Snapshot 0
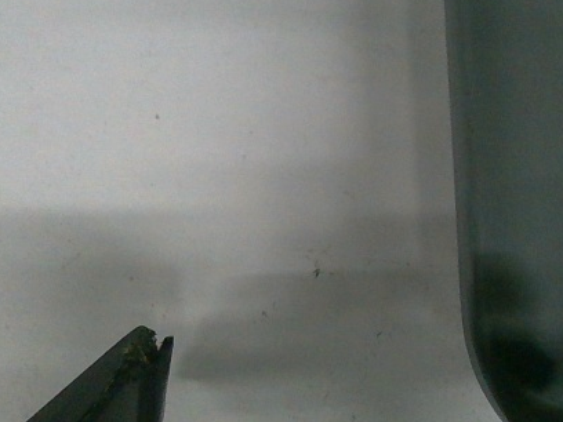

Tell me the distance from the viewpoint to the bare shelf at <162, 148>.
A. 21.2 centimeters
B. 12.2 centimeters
B
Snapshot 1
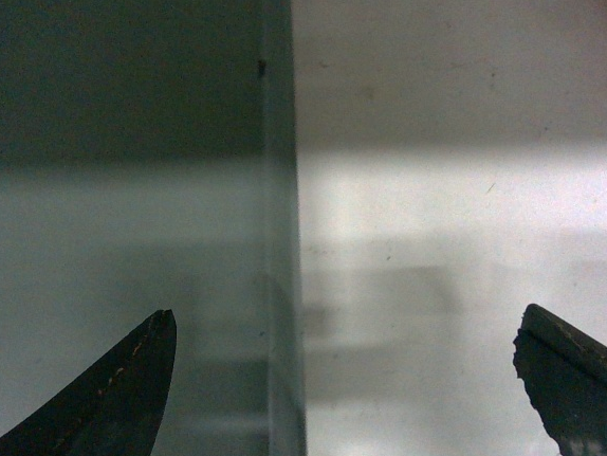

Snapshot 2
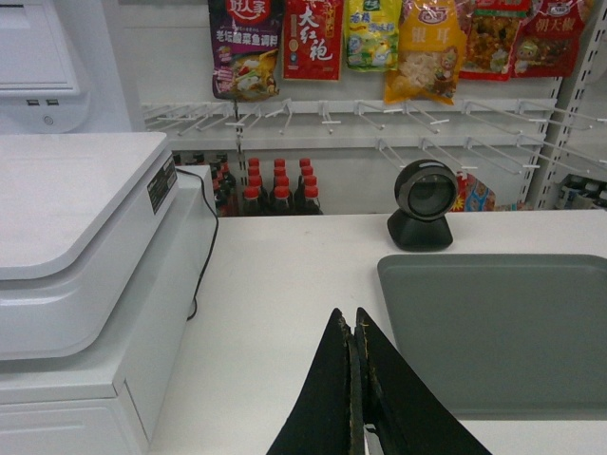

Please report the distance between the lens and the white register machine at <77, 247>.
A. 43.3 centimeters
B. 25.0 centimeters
B
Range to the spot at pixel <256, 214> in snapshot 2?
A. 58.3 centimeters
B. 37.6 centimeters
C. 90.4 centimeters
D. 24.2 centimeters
C
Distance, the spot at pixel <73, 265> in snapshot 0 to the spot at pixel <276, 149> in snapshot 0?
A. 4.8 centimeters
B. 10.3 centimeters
A
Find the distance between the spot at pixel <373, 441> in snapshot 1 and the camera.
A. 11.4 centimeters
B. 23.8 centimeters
A
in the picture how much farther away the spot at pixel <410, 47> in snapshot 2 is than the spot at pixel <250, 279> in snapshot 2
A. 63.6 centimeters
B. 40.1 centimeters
B
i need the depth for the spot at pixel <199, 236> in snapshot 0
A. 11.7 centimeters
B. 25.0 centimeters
A
